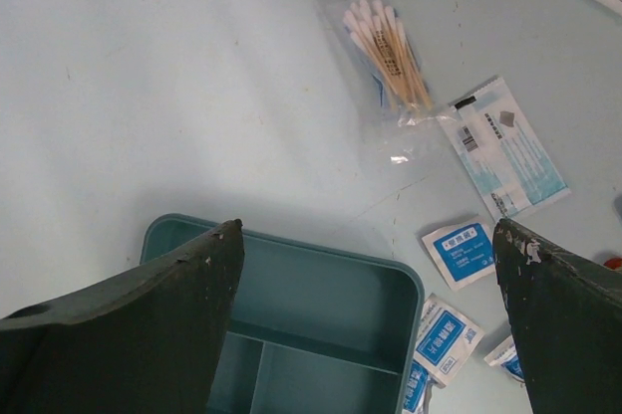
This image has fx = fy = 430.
(1) A crop window starts centred on the image; to bring it closer to the plastic-wrapped white packet at column 451, row 334, should it slide left or right?
Solution: Right.
(2) If the plastic-wrapped white packet at column 451, row 334 were slid sideways to the nearer side edge of the photo, which edge would it reach, right or left?
Solution: Right.
